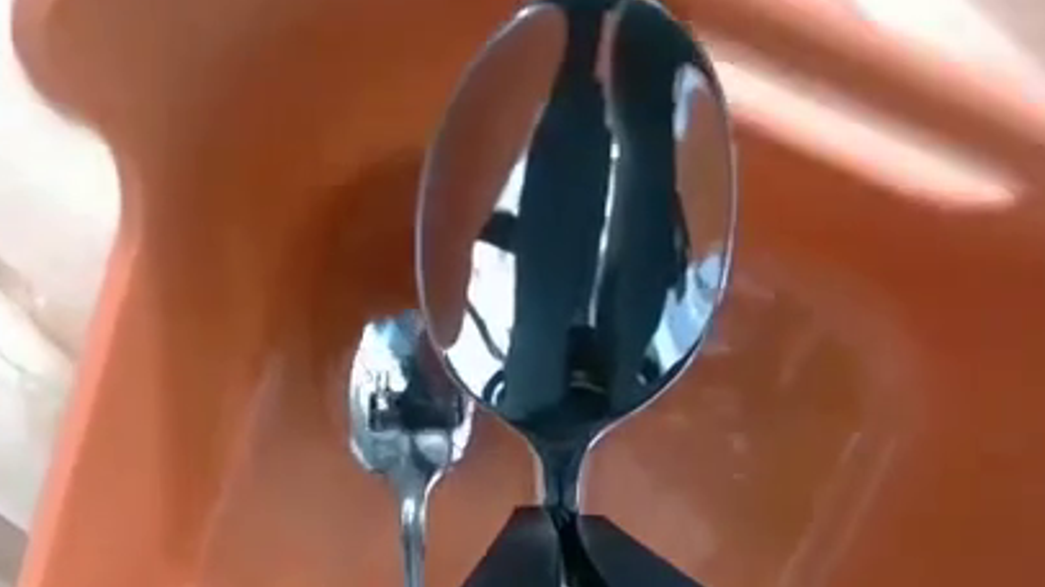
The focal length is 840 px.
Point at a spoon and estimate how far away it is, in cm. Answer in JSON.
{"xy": [580, 178], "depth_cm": 9.4}
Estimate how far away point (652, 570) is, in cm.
8.5
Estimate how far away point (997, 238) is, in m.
0.14
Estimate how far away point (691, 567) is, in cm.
16.1
